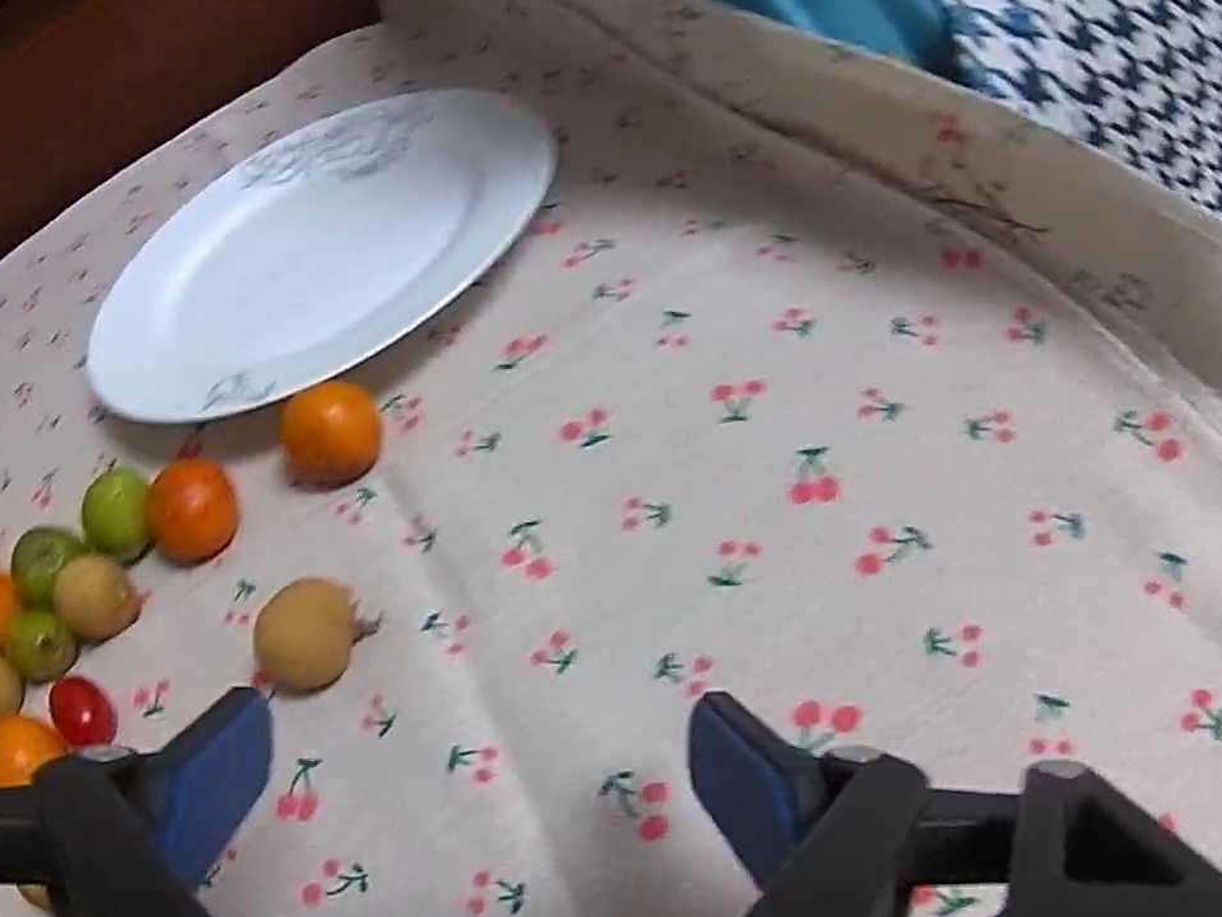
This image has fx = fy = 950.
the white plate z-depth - 36.9 cm
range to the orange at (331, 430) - 27.8 cm
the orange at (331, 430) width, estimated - 3.1 cm
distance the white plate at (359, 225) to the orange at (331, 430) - 12.7 cm
